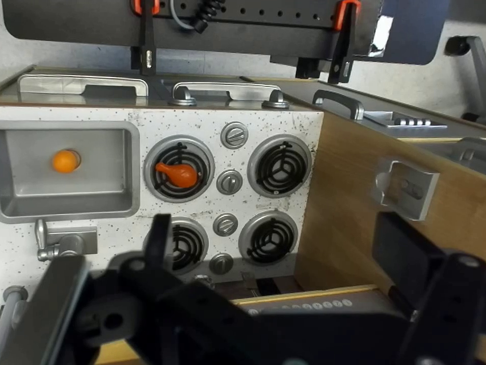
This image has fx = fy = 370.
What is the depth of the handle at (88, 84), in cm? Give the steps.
True size ≈ 24.2 cm
Opposite edges: (17, 82), (147, 87)
Size in pixels = √((147 − 17)² + (87 − 82)²) = 130 px
Distance from the camera = focal length × true size ÷ size in pixels = 370 × 24.2 ÷ 130 = 68.9 cm
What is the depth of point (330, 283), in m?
0.700
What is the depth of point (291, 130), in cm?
69.8
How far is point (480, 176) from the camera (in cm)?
41.9
